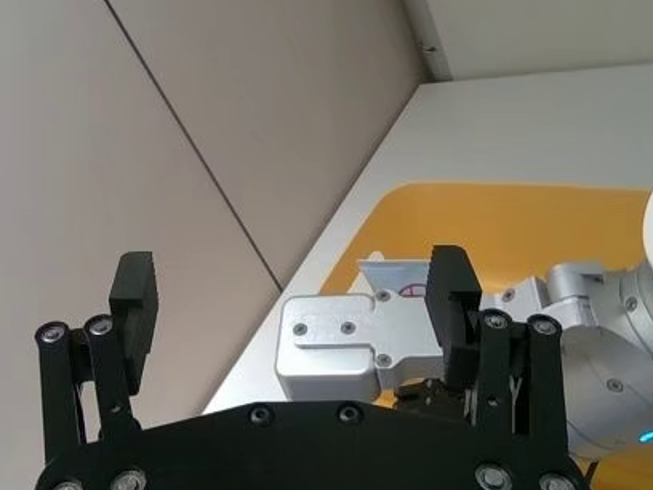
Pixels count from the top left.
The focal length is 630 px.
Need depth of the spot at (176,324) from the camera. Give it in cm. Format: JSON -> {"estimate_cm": 59.7}
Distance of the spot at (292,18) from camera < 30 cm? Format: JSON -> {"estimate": false}
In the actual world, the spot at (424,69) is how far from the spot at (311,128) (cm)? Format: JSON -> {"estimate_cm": 30.6}
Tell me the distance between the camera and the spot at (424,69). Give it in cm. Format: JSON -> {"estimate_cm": 96.4}
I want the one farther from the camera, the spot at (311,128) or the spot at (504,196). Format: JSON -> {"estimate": "spot at (311,128)"}
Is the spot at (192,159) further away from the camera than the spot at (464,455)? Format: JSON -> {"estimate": true}
